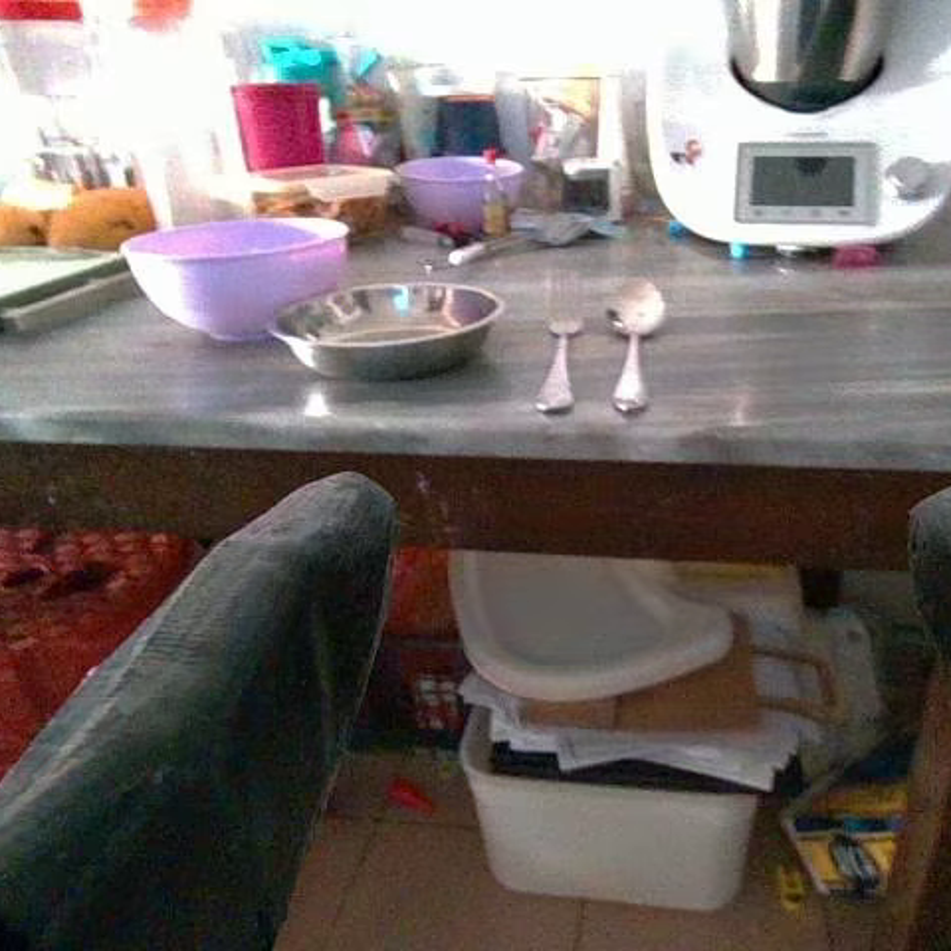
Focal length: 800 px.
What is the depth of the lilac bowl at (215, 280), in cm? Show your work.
True size ≈ 12.1 cm
Edges: (142, 286), (343, 272)
Size in pixels = √((343 − 142)² + (286 − 272)²) = 201 px
Distance from the camera = focal length × true size ÷ size in pixels = 800 × 12.1 ÷ 201 = 48.2 cm
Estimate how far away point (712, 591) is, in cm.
95.7
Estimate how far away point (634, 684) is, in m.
0.836
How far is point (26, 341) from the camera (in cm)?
54.0
